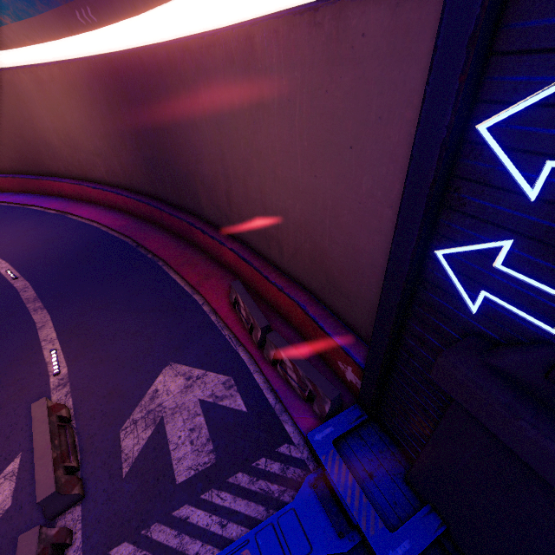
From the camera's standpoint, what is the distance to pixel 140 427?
6.98 m

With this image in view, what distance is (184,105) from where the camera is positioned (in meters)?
9.72

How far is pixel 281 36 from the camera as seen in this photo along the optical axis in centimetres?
536

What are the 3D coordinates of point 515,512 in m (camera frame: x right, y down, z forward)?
(2.96, 2.92, 3.45)

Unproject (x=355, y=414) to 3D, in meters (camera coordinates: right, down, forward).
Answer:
(1.81, 3.18, 6.46)

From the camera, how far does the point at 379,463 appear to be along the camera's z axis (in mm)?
5855

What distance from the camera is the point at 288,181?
710 cm

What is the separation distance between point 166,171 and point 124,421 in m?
10.8

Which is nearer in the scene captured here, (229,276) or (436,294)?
(436,294)

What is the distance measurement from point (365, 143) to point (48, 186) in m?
24.7

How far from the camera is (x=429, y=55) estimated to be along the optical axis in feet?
11.2

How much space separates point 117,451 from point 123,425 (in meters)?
0.61

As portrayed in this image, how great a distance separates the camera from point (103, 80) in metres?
12.8

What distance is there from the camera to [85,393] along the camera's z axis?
7824 millimetres

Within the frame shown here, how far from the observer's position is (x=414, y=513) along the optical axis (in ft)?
17.0

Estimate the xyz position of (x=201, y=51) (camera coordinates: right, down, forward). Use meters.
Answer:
(-2.11, -6.27, 7.71)

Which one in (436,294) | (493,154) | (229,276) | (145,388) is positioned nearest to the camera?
(493,154)

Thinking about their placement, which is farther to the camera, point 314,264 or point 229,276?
point 229,276

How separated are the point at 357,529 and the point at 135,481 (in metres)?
4.66

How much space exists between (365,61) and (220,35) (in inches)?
183

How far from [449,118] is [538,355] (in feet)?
8.41

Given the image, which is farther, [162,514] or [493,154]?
[162,514]

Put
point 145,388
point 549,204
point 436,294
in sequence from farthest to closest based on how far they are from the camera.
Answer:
point 145,388 > point 436,294 > point 549,204
